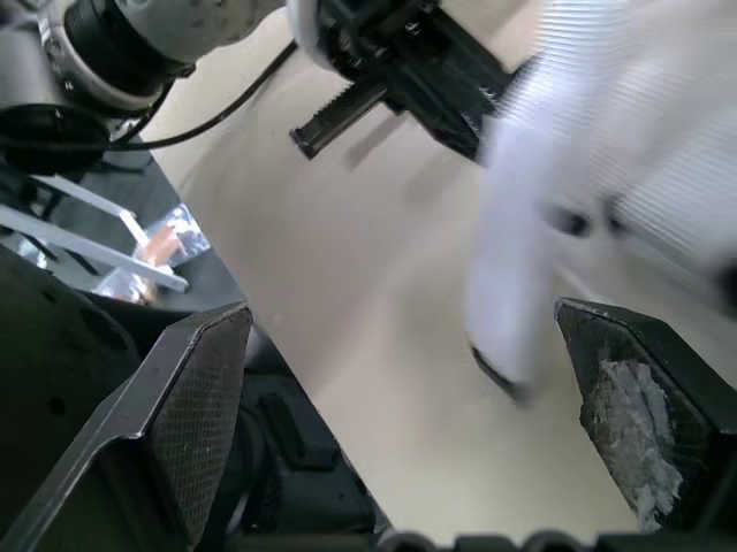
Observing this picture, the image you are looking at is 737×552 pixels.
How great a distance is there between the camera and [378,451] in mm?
172

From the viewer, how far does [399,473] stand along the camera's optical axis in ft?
0.540

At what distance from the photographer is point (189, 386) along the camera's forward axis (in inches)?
2.80

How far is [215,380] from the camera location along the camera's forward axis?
0.082 m

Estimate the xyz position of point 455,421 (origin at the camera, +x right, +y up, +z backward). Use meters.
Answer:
(0.030, -0.050, -0.159)

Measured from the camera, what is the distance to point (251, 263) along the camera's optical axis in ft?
0.832

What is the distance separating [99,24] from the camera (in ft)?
0.696

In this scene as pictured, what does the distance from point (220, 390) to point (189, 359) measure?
15 mm

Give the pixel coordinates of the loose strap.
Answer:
[513,254]

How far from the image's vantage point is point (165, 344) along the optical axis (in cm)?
7.6

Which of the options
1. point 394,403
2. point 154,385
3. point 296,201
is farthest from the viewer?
point 296,201

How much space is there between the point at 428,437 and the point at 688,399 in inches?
4.39

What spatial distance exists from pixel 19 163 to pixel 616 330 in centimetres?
30.7

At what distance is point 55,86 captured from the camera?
9.16 inches

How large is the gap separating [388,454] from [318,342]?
0.062 meters

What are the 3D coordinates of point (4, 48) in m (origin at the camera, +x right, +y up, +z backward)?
(-0.193, 0.121, -0.233)

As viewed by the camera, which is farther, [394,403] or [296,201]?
[296,201]

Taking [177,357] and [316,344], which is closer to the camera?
[177,357]
